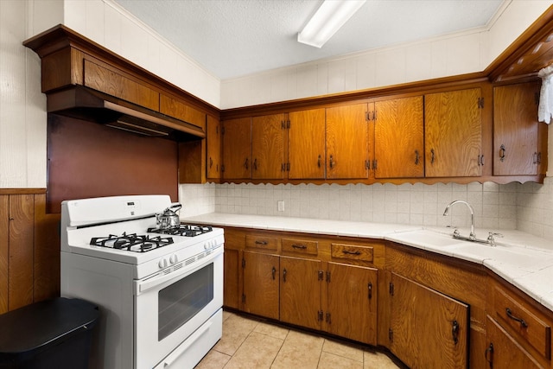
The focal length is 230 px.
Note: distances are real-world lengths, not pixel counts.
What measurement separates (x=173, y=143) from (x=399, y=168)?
236 centimetres

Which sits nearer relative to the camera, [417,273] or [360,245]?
[417,273]

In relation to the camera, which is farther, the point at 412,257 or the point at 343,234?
the point at 343,234

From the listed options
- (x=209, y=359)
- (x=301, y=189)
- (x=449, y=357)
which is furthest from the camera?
(x=301, y=189)

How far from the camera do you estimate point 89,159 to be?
178cm

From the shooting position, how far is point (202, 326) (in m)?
1.74

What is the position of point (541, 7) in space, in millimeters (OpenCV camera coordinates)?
(1693, -1133, 1488)

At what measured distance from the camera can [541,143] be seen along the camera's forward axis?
1748mm

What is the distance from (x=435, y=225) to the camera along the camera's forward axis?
225 cm

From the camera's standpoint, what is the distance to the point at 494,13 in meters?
1.91

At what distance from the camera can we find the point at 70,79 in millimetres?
1424

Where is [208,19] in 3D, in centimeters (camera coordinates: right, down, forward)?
(-58, -141, 199)

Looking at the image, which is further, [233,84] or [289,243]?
[233,84]

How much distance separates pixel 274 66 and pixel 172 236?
7.22 feet

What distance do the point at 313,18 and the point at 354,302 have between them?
232 cm

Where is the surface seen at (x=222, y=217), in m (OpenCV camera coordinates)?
(-0.64, 0.39, 2.78)

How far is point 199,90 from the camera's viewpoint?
2814 mm

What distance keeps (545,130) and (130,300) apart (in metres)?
3.02

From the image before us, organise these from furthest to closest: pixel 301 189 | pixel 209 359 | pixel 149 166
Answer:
pixel 301 189 > pixel 149 166 > pixel 209 359

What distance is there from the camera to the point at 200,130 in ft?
7.67

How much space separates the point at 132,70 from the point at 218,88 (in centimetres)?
145

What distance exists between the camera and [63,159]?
1641 mm

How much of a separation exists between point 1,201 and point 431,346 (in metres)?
2.80
